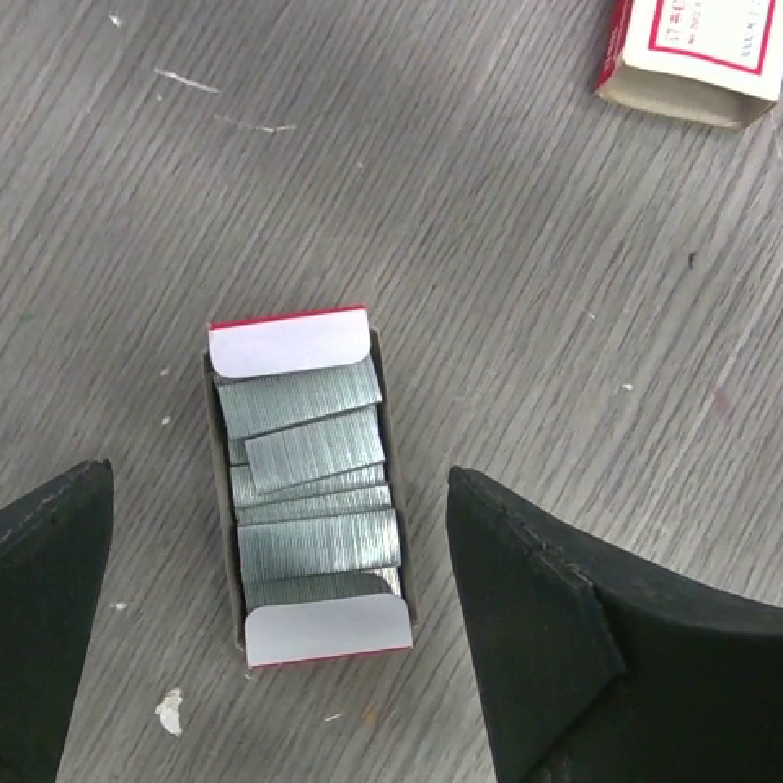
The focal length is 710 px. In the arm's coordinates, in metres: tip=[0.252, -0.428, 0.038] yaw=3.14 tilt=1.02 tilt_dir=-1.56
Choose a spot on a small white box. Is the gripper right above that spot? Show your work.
Small white box: at (695, 49)
Going straight down, the gripper lands at: (278, 481)
Error right in the image ≈ 0.094 m
Error up in the image ≈ 0.096 m
Image right, in the arm's axes = (cos(yaw), sin(yaw)) = (cos(3.14), sin(3.14)) = (-1.000, 0.002)
Image up, in the arm's axes = (-sin(yaw), cos(yaw)) = (-0.002, -1.000)
Move = error right · image right + error up · image up = 0.094 · (-1.000, 0.002) + 0.096 · (-0.002, -1.000) = (-0.094, -0.096) m
New position = tip + move = (0.252, -0.428) + (-0.094, -0.096) = (0.158, -0.524) m
Length of the move = √((-0.094)² + (-0.096)²) = 0.134 m
Lined up (within 0.02 m)? 0.134 ≥ 0.02, so no
